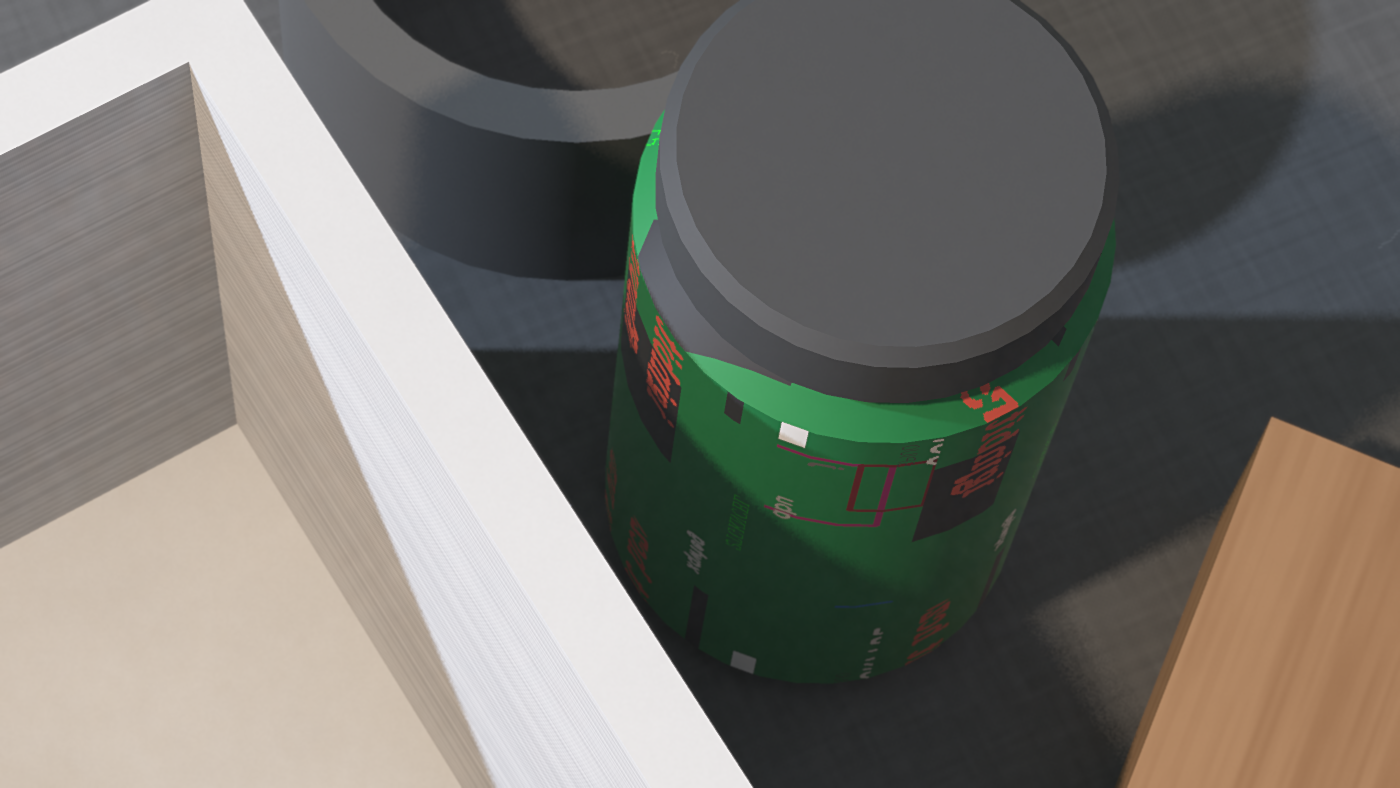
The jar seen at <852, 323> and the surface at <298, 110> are 7.6cm apart.
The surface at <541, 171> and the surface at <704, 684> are 8.3cm apart.
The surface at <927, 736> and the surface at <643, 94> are 10.8cm apart.
